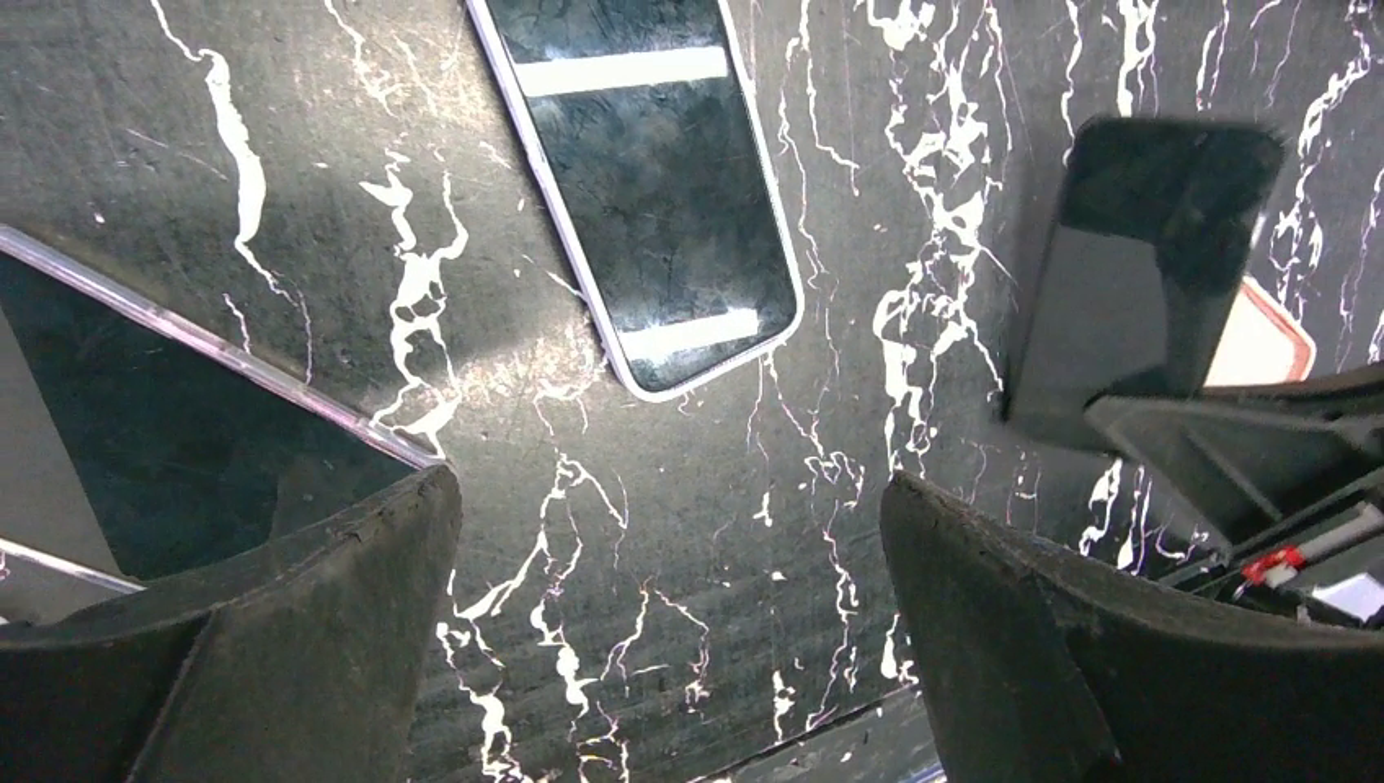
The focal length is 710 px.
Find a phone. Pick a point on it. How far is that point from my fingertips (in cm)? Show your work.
Where the fingertips would meet: at (667, 482), depth ≈ 14.9 cm
Phone: at (627, 90), depth ≈ 21.7 cm
Forward = object depth − fingertip depth = 21.7 − 14.9 = 6.8 cm
Right of the fingertips ≈ -1.4 cm
Down from the fingertips ≈ -11.3 cm
Distance = √(forward² + right² + down²) = √(6.8² + (-1.4)² + (-11.3)²) = 13.3 cm
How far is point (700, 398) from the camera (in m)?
0.27
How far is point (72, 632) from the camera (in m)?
0.07
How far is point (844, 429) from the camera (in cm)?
30.4
